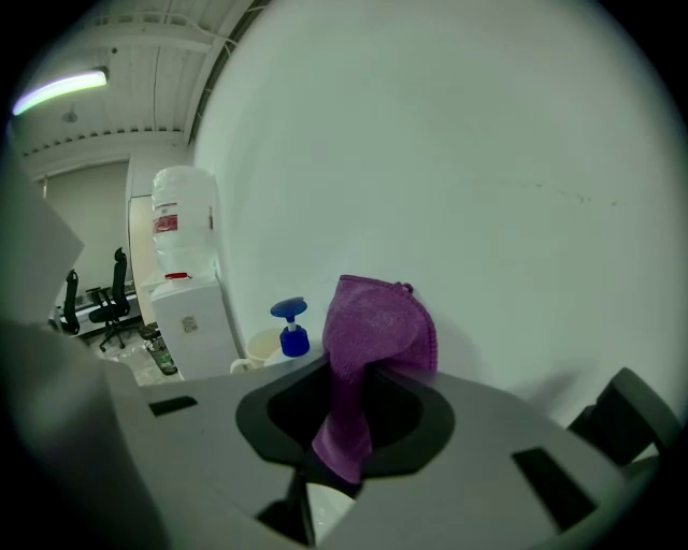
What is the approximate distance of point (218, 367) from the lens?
0.586 metres

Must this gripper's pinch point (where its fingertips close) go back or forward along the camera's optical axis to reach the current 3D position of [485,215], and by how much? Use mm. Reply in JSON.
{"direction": "back", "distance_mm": 26}

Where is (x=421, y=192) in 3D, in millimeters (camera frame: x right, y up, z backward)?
(55, 59, -103)

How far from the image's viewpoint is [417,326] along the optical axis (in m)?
0.090

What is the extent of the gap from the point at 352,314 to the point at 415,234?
7.4 centimetres

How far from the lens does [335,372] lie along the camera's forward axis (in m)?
0.089

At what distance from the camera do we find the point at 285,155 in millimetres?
189

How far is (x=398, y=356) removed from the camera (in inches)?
3.43

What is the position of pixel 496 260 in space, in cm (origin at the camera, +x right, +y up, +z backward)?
(9.6, 0.9, -8.1)

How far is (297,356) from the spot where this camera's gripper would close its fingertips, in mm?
73

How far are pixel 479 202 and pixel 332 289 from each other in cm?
15.4

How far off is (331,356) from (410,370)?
4.7 cm

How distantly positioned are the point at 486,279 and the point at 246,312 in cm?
52.5

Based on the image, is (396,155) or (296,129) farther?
(296,129)

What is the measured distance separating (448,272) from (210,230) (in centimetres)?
83.0

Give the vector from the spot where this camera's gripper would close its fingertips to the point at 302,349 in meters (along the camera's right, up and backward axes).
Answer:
(-0.037, -0.025, -0.051)

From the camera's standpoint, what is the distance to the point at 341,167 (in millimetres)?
140

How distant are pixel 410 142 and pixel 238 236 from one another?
0.412 m

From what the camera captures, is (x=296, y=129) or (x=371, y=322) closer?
(x=371, y=322)

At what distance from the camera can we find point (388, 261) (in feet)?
0.431

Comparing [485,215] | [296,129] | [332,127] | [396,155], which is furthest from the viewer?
[296,129]

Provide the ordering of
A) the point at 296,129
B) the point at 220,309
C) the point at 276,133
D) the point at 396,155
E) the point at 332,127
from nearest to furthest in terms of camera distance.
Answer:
the point at 396,155 → the point at 332,127 → the point at 296,129 → the point at 276,133 → the point at 220,309

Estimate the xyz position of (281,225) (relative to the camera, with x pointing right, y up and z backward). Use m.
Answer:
(-0.093, 0.072, -0.222)

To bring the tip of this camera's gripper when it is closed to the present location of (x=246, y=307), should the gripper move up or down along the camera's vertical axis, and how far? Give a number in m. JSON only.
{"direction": "down", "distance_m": 0.043}

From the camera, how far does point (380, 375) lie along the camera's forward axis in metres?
0.075

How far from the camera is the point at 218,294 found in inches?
22.39
